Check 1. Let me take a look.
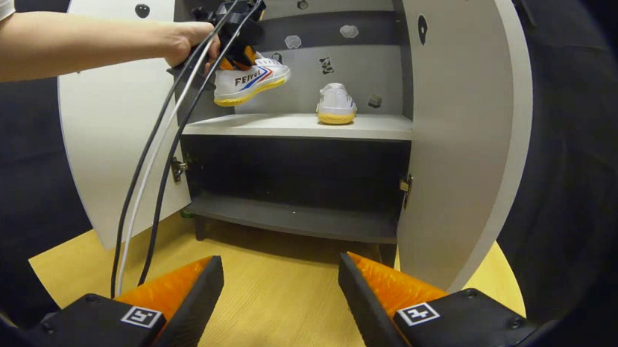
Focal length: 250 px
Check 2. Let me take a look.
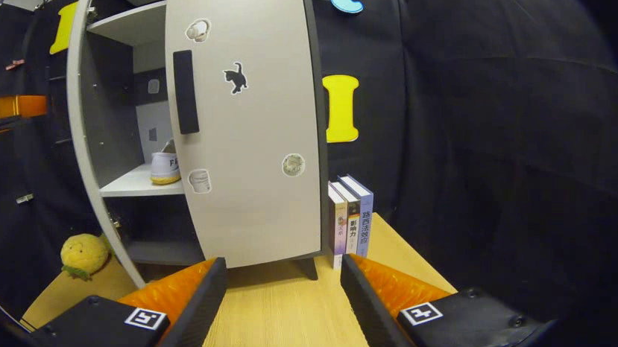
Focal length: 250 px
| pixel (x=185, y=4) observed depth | 27 cm |
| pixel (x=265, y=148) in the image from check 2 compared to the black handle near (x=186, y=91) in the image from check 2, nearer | the black handle near (x=186, y=91) in the image from check 2 |
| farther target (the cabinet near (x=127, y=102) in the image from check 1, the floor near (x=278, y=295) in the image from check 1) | the floor |
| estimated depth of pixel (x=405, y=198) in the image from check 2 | 110 cm |
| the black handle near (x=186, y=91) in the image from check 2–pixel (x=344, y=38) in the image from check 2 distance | 82 cm |
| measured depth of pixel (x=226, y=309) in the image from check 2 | 46 cm |
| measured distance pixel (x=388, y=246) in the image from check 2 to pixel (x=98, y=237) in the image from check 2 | 93 cm |
